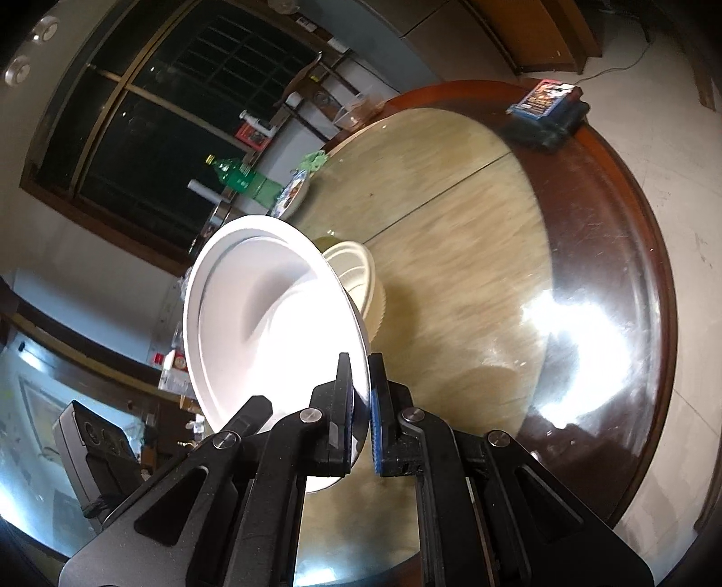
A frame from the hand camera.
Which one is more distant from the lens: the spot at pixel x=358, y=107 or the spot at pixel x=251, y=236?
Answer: spot at pixel x=358, y=107
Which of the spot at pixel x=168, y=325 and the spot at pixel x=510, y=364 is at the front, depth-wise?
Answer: spot at pixel x=510, y=364
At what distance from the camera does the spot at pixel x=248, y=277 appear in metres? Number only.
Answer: 0.175
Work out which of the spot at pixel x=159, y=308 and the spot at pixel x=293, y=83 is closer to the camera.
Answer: spot at pixel x=293, y=83
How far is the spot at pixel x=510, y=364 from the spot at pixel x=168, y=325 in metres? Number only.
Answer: 2.095
